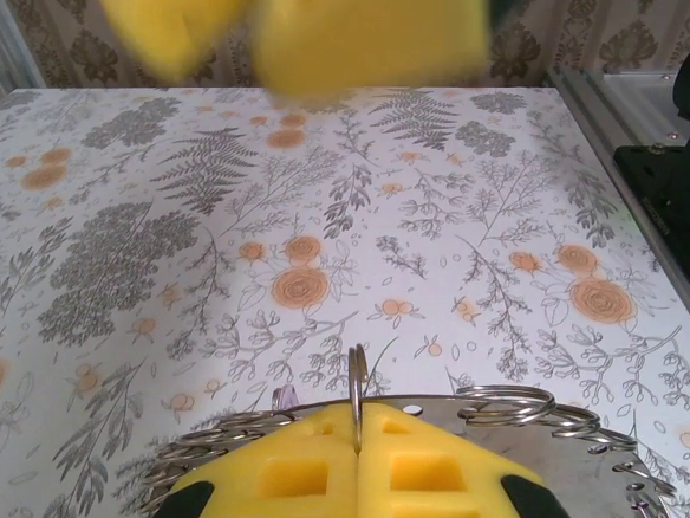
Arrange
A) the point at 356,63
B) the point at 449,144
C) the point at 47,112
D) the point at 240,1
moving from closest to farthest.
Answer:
1. the point at 356,63
2. the point at 240,1
3. the point at 449,144
4. the point at 47,112

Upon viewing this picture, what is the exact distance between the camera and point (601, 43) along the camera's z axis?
56.2 cm

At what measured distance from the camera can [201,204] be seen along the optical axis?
0.403 meters

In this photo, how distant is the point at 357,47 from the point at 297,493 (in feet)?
0.233

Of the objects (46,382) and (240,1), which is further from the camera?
(46,382)

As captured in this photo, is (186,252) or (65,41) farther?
(65,41)

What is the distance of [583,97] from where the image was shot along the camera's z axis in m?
0.524

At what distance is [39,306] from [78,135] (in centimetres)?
27.1

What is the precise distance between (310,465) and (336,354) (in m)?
0.211

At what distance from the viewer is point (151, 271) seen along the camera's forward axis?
342 millimetres

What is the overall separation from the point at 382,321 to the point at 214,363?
108mm

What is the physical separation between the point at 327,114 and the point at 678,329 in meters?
0.390

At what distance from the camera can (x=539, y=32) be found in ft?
1.839

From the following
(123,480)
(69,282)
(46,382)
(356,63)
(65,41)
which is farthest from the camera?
(65,41)

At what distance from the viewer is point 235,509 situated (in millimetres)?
59

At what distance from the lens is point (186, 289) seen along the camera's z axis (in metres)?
0.327

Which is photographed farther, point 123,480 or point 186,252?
point 186,252

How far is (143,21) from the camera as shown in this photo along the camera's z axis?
0.085 meters

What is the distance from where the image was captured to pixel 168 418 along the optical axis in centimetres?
25.4

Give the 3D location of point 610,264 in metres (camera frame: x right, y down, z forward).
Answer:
(0.190, 0.004, 0.326)

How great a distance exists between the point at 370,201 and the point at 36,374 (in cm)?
26.9

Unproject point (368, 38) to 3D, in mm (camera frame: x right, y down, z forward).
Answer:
(4, -34, 70)

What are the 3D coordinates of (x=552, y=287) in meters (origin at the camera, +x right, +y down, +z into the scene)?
(0.142, 0.020, 0.313)
